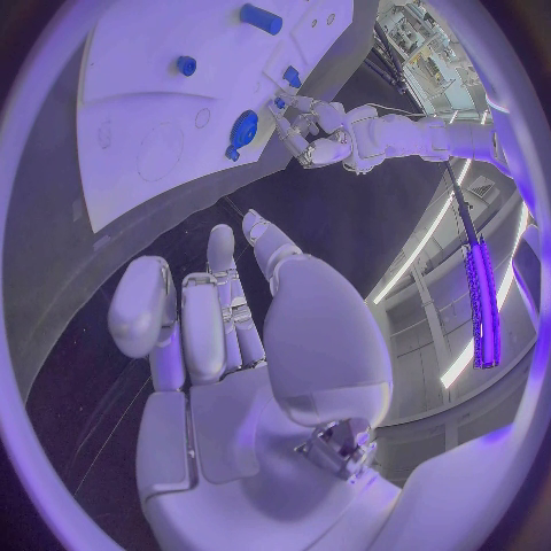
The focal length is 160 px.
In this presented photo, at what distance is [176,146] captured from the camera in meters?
0.153

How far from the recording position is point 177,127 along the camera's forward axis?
0.135 m

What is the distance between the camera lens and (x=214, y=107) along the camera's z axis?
15.9 cm

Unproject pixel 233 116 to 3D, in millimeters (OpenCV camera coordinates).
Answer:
(-61, -212, 202)

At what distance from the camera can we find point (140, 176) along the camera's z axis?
13.1 cm

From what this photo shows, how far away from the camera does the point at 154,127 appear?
0.356 ft

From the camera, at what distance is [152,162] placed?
0.442 ft

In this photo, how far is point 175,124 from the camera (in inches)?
5.09

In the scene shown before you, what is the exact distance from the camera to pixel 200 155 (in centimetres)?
20.6

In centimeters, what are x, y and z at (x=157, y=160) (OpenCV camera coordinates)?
(-14.0, -11.4, 14.1)

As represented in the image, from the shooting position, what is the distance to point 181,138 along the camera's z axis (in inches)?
6.00

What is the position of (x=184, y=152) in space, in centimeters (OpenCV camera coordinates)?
(-12.2, -13.9, 17.2)
